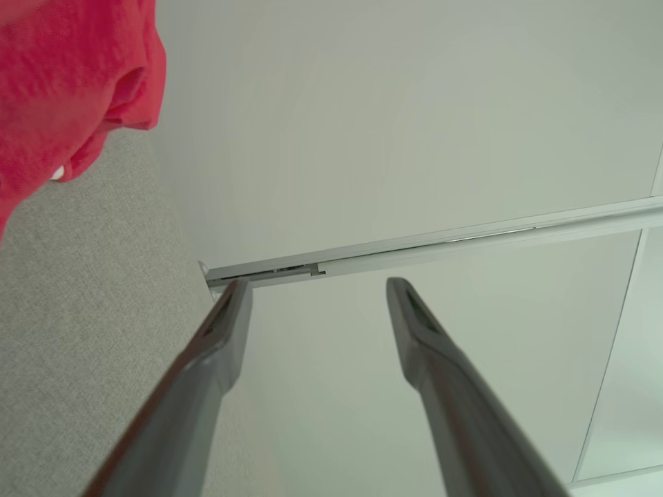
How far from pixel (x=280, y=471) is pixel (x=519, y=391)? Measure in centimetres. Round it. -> 78 centimetres
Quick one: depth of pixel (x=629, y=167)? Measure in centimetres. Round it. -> 74 centimetres
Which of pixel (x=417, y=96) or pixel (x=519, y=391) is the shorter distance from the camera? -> pixel (x=417, y=96)
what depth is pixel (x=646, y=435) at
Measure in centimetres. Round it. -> 112 centimetres
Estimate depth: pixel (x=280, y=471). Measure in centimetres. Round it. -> 105 centimetres
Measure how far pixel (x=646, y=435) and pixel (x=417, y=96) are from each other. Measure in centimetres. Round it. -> 142 centimetres
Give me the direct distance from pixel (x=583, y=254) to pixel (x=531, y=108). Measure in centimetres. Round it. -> 39 centimetres
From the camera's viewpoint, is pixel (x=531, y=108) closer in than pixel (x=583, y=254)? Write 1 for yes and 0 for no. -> 1
